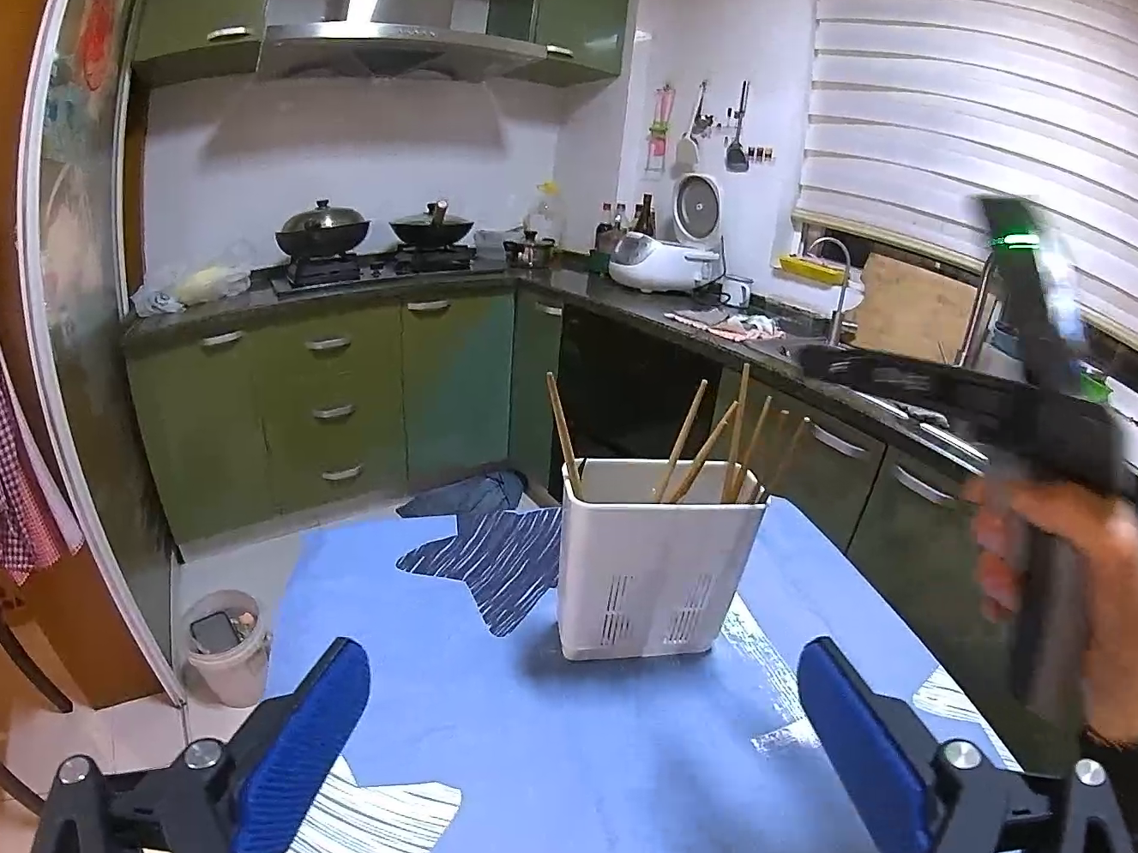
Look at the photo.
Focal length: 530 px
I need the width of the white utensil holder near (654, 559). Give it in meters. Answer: Around 0.140 m.
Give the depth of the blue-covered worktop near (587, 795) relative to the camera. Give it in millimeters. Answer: Around 319 mm.
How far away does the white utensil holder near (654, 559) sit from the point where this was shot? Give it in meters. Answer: Around 0.369 m.
